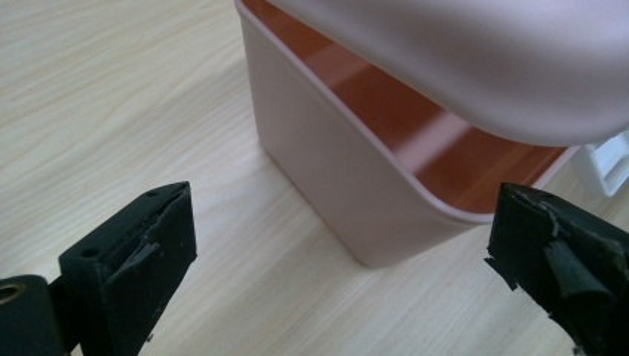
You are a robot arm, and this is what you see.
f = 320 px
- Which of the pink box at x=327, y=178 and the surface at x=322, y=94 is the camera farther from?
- the pink box at x=327, y=178
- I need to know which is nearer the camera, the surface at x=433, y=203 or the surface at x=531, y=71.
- the surface at x=531, y=71
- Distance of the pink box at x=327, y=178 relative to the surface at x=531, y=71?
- 11.1 cm
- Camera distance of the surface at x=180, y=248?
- 8.3 cm
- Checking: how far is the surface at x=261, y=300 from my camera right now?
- 20.8 cm
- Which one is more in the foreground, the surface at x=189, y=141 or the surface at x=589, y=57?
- the surface at x=589, y=57
